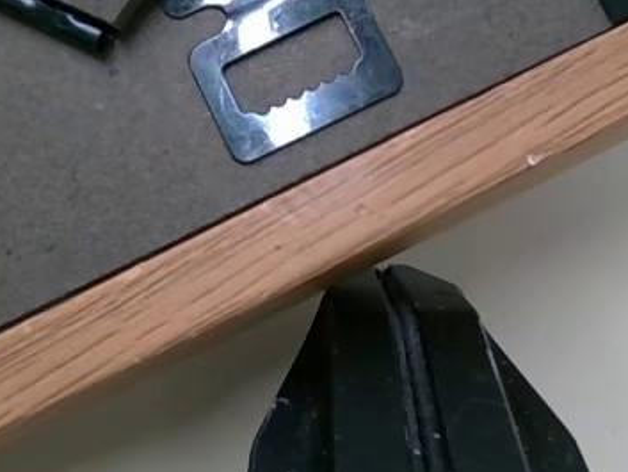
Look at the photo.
What is the depth value of the surface at (242, 317)? -> Roughly 3.2in from the viewpoint.
What's the range from the camera to the surface at (73, 216)? -> Its depth is about 3.3in.
The surface at (490, 182) is less than 4.7in from camera, true? (yes/no) -> yes
How much distance separates the camera from the surface at (443, 408)? -> It's about 2.6in away.
Estimate the distance between the camera and the surface at (577, 70). -> The depth is 3.0in.
Give me the depth of the surface at (8, 97). -> 3.5in.
